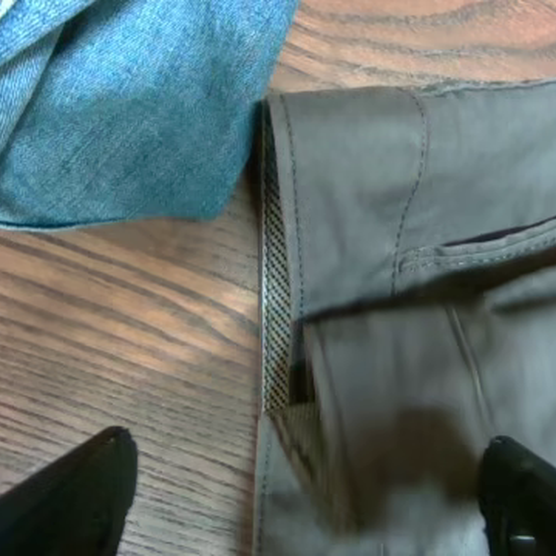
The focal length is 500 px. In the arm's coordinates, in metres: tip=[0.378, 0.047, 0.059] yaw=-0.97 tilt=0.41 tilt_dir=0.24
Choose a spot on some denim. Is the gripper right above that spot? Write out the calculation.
Denim: pixel (37, 115)
Going straight down, the gripper lands at: (277, 367)
Error right in the image ≈ -0.064 m
Error up in the image ≈ 0.072 m
Image right, in the arm's axes = (cos(yaw), sin(yaw)) = (cos(-0.97), sin(-0.97)) = (0.565, -0.825)
Image up, in the arm's axes = (-sin(yaw), cos(yaw)) = (0.825, 0.565)
Move = error right * image right + error up * image up = -0.064 * (0.565, -0.825) + 0.072 * (0.825, 0.565) = (0.023, 0.093) m
Target = tip + move = (0.378, 0.047) + (0.023, 0.093) = (0.401, 0.140) m
Length of the move = sqrt(0.023^2 + 0.093^2) = 0.096 m
Lined up (within 0.02 m)? 0.096 >= 0.02, so no
